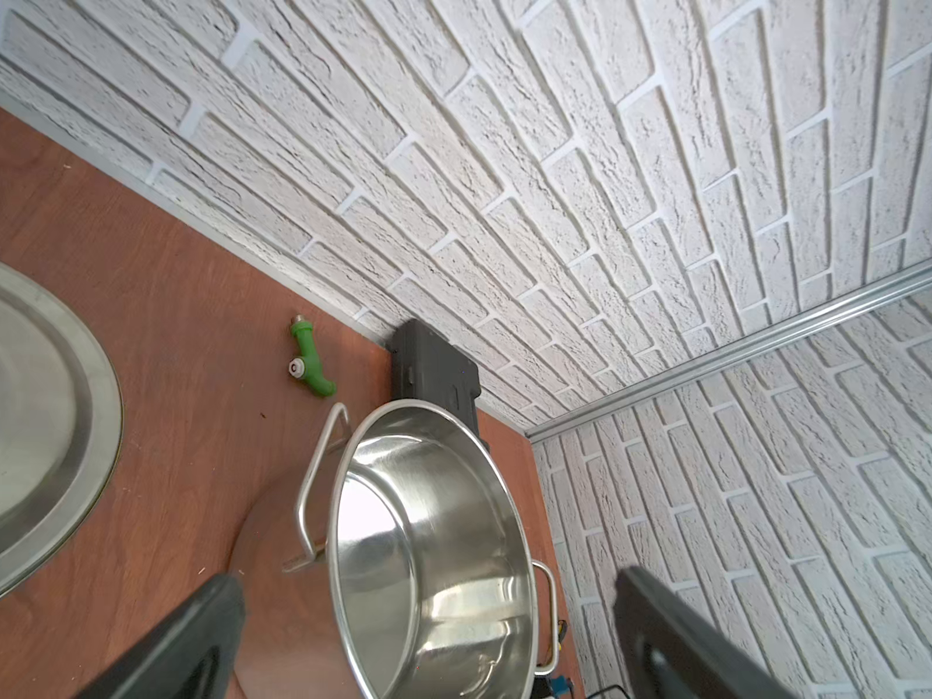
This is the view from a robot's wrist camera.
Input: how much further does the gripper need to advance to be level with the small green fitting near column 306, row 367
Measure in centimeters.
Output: 36.3cm
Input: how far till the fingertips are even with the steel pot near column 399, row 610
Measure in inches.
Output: 9.0in
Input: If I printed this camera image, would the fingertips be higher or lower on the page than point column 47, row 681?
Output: Higher
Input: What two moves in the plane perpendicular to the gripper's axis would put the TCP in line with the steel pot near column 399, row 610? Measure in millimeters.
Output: Left: 39mm / down: 370mm
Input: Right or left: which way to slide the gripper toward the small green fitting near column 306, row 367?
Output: Left
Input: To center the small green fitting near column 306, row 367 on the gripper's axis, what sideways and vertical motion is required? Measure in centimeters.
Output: Left: 15.4cm / down: 13.8cm
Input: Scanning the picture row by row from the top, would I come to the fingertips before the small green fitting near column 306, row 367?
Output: No
